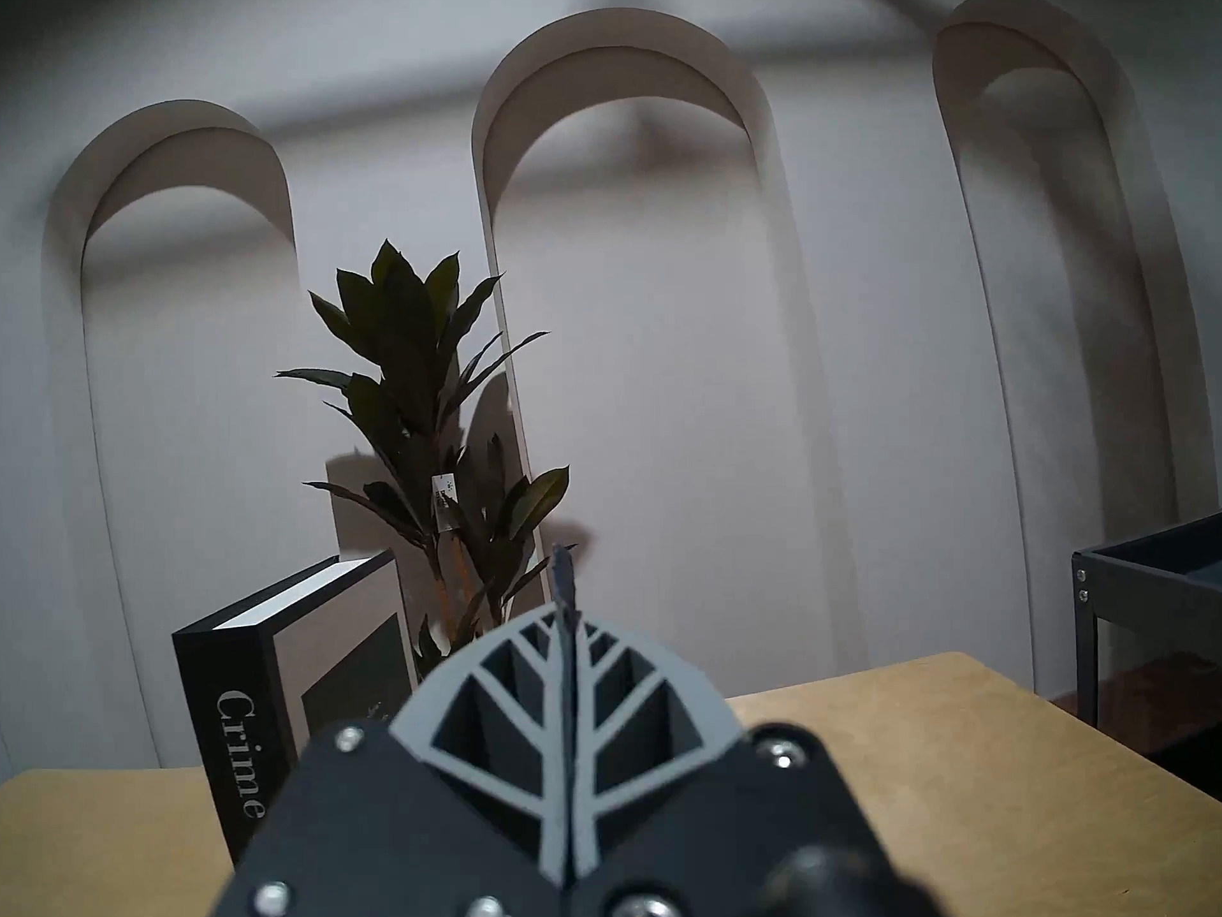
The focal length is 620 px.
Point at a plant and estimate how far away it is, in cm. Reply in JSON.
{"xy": [403, 321], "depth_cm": 124.4}
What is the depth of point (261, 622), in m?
0.235
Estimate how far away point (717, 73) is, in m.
1.678
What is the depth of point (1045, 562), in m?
1.728
